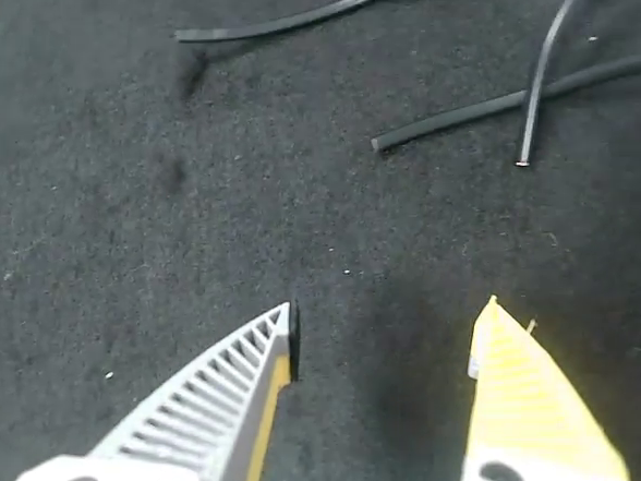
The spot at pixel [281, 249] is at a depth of 170 millimetres.
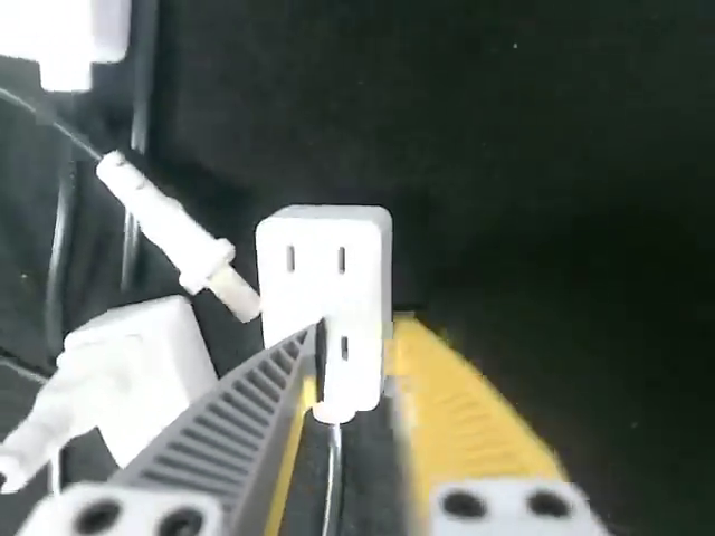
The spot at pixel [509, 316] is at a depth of 143 millimetres.
